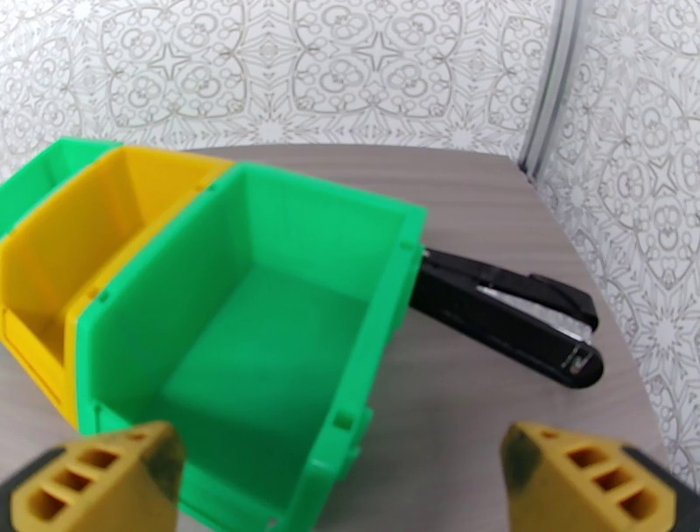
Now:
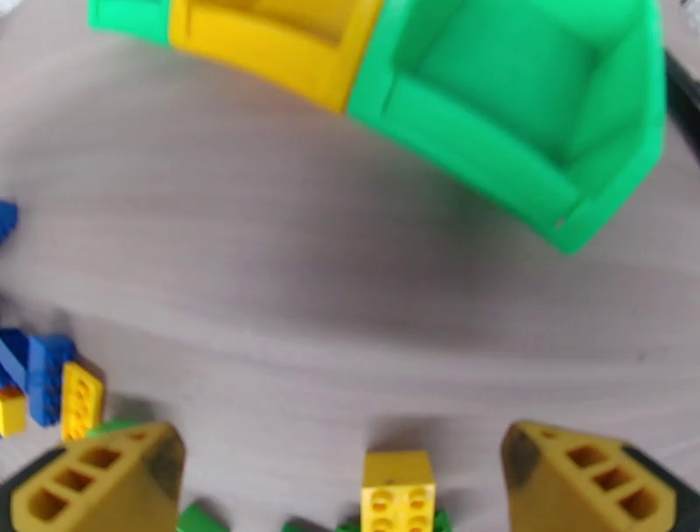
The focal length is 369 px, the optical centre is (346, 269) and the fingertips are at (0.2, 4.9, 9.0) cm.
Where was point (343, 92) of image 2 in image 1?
[74, 411]
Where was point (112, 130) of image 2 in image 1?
out of view
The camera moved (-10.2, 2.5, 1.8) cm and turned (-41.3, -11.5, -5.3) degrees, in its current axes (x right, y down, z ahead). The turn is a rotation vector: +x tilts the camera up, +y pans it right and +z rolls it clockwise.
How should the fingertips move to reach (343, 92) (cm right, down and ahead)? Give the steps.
Match in image 1: (74, 411)
Lens distortion: too large to triangulate
Depth ≈ 14.2 cm
Right of the camera ≈ -0.1 cm
Down from the camera ≈ -7.5 cm
From the fingertips = (right, down, depth) - fingertips = (-0.1, -7.5, 14.2) - (0.2, 4.9, 9.0) = (-0.3, -12.4, 5.2) cm
Between the fingers? no
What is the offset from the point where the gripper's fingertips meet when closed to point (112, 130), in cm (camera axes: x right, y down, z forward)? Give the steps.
Match in image 1: out of view, so can't triangulate
Depth ≈ 19.5 cm
Right of the camera ≈ -15.9 cm
Down from the camera ≈ -9.5 cm
From the fingertips = (right, down, depth) - fingertips = (-15.9, -9.5, 19.5) - (0.2, 4.9, 9.0) = (-16.1, -14.4, 10.5) cm
Between the fingers? no
